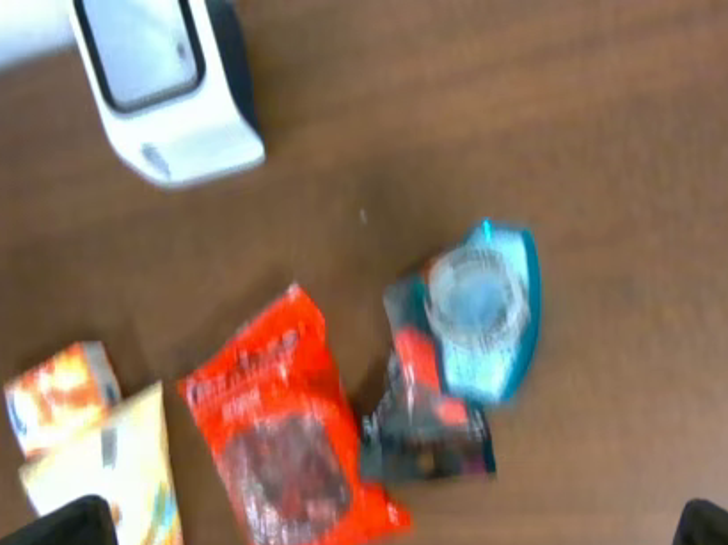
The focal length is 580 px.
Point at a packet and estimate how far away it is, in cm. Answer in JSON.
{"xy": [263, 396], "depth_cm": 34.3}
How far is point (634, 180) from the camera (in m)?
0.339
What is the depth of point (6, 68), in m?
0.479
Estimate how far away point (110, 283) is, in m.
0.426
